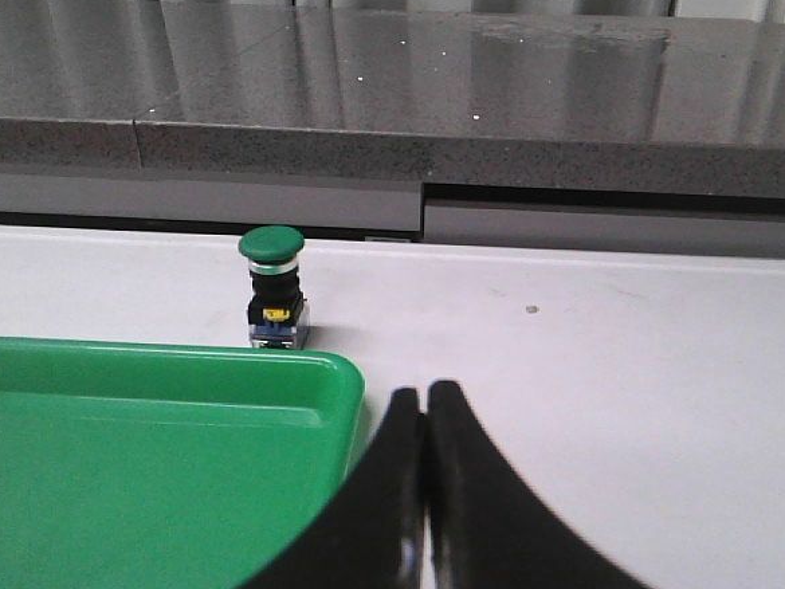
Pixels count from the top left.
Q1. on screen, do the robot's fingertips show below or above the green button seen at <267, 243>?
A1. below

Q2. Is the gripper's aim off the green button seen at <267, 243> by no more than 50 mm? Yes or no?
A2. no

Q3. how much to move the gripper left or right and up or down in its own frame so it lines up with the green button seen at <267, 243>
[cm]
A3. 9.4 cm left / 5.9 cm down

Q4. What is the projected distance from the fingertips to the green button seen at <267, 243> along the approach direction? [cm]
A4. 26.5 cm

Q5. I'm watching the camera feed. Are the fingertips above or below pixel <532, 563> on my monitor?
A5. above

